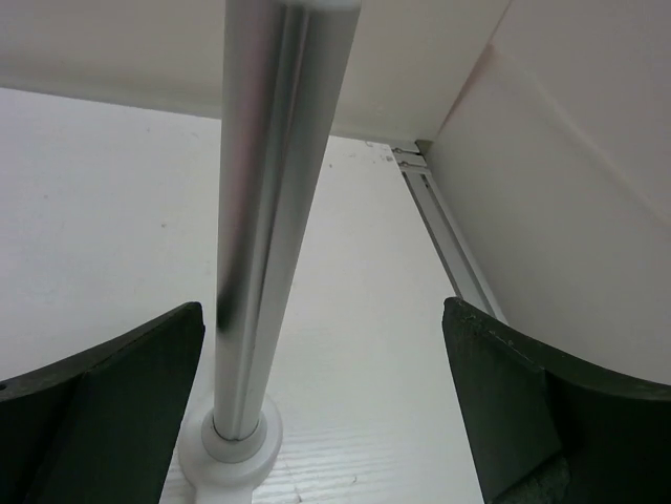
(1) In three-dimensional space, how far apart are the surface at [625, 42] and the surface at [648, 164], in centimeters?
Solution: 10.9
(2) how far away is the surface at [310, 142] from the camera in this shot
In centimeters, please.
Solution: 8.7
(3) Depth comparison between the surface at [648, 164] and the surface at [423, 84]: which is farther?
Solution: surface at [423, 84]
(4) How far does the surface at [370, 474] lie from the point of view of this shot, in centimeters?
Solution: 26.5
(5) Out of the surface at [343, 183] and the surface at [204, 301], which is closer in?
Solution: surface at [204, 301]
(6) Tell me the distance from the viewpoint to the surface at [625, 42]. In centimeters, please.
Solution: 34.6
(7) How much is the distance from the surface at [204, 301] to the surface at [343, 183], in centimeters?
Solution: 21.4
